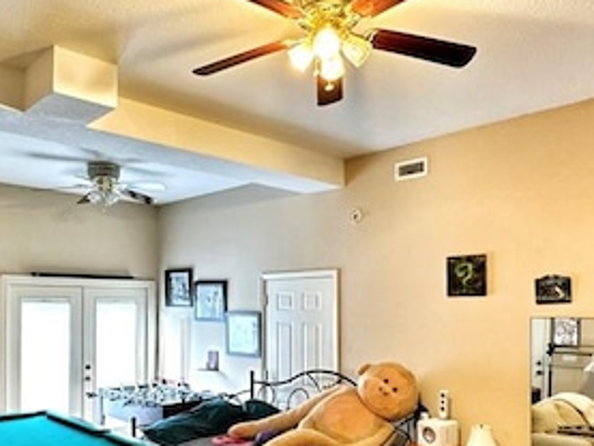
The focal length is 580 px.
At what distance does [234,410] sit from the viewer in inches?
201

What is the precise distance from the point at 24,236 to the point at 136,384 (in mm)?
2100

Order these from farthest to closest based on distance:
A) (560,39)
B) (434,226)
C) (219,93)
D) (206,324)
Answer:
1. (206,324)
2. (434,226)
3. (219,93)
4. (560,39)

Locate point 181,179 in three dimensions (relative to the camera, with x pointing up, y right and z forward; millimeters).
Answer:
(405, -1172, 5792)

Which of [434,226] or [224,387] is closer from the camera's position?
[434,226]

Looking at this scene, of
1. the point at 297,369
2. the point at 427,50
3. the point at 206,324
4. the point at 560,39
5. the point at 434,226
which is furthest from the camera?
the point at 206,324

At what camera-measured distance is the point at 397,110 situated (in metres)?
3.99

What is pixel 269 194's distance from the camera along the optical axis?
586 centimetres

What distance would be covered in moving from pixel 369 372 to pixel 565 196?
5.86ft

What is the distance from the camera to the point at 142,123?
12.0 ft

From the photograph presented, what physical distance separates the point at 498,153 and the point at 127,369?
480 centimetres

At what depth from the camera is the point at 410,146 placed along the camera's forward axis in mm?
4759

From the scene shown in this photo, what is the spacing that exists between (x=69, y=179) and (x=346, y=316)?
3026 mm

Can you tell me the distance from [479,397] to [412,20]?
2.62m

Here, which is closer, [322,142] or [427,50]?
[427,50]

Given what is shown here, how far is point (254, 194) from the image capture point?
602 centimetres

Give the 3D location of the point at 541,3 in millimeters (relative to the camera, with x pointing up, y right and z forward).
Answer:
(893, 1007, 2668)

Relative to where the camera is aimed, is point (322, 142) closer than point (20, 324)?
Yes

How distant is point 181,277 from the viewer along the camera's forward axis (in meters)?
6.71

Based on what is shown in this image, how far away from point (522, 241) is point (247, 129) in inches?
80.4

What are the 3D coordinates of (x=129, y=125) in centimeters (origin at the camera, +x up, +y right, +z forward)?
(58, -104, 360)

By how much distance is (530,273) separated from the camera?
3.98 m

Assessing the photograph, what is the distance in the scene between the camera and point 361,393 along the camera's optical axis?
4.26 meters
